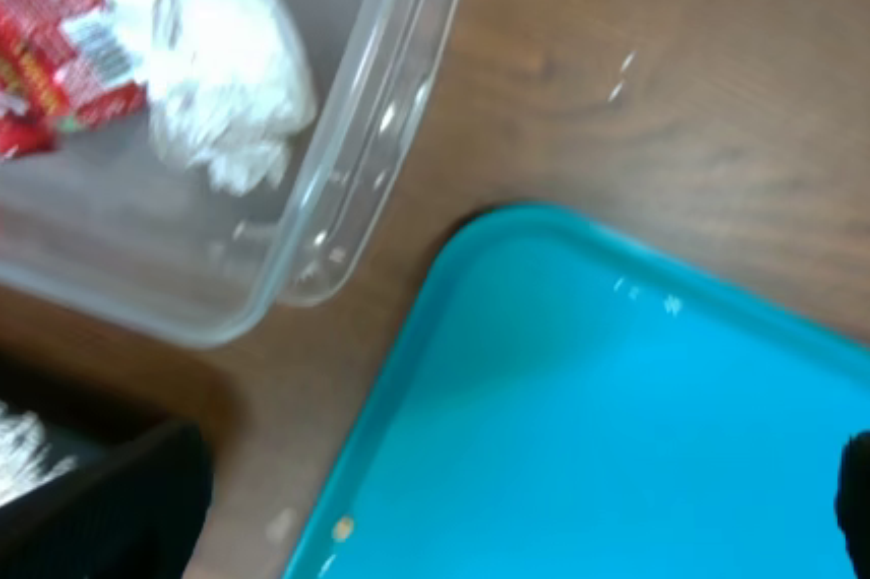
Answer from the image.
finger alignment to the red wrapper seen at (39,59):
176mm left, 21mm up
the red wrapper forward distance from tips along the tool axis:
168mm
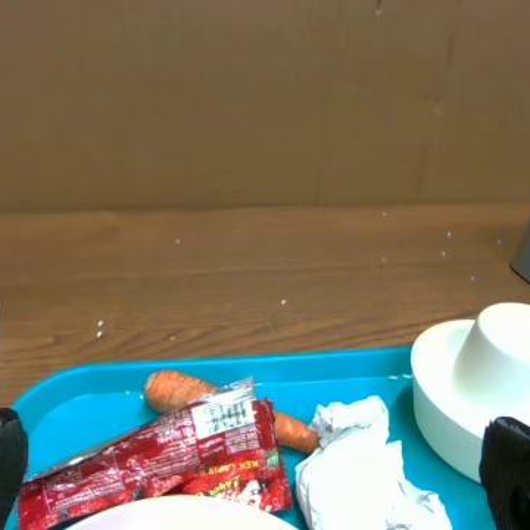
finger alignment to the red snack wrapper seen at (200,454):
30mm left, 137mm down
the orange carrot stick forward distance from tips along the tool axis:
167mm
